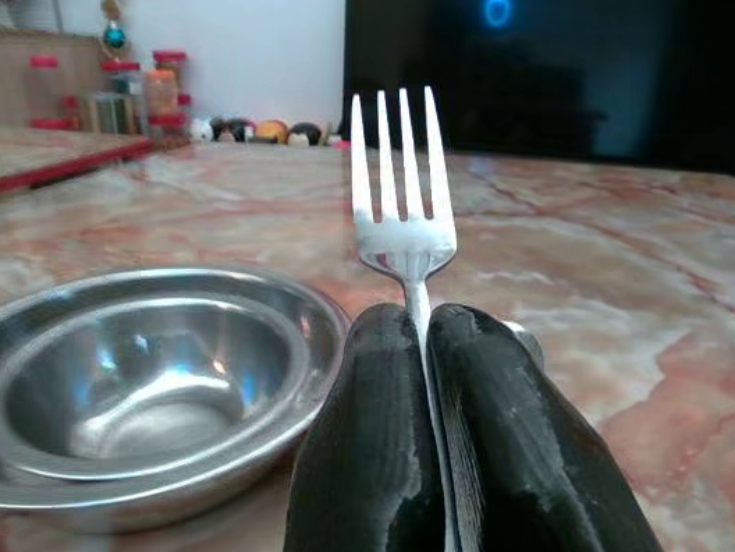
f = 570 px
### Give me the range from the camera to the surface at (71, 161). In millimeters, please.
Close to 843 mm.

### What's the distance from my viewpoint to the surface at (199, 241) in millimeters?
It's roughly 486 mm from the lens.

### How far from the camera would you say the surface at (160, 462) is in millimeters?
It's about 168 mm away.

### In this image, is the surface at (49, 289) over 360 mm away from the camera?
Nope

